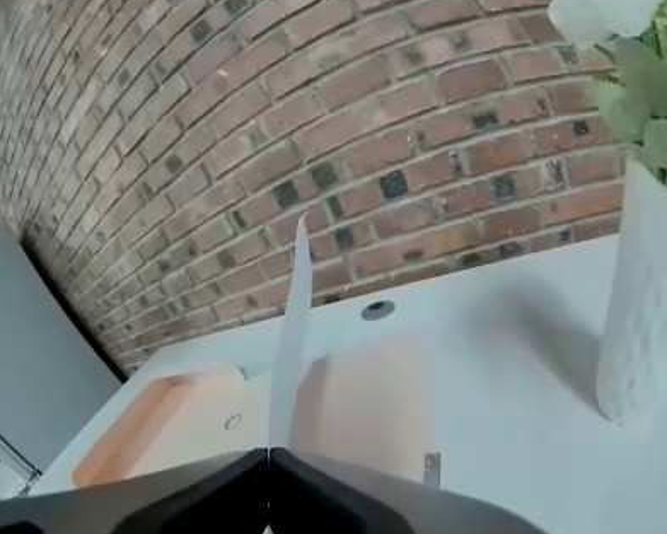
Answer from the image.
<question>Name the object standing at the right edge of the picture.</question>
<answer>a white vase with flowers</answer>
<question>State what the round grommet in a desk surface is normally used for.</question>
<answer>passing cables through</answer>
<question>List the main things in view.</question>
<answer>brick wall, white surface, vase with flowers, grommet, peach tray, upright thin white sheet, gripper</answer>
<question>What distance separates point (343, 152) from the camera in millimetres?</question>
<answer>Around 444 mm.</answer>
